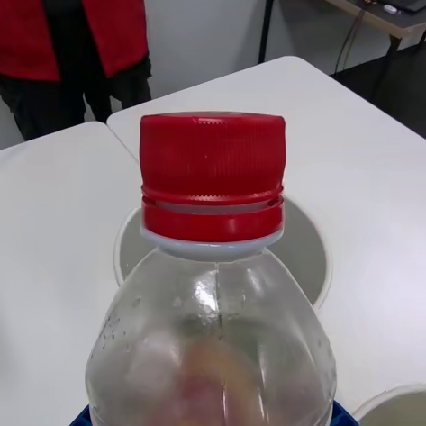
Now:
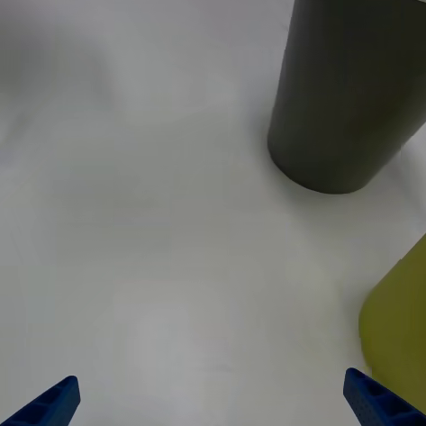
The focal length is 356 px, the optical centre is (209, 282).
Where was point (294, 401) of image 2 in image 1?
out of view
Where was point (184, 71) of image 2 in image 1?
[68, 302]
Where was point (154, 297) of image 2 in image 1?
out of view
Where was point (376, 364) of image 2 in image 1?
out of view
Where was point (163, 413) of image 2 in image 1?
out of view
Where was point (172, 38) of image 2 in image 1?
[51, 266]
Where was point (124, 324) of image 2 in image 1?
out of view
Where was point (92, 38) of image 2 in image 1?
out of view
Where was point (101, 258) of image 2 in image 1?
out of view
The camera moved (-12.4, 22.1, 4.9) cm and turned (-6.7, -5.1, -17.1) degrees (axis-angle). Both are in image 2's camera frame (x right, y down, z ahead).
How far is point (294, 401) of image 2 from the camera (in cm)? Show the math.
In image 1: out of view, so can't triangulate
Depth by eye ~ 33.6 cm
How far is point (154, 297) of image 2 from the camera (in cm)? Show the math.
In image 1: out of view, so can't triangulate
Depth by eye ~ 35.8 cm
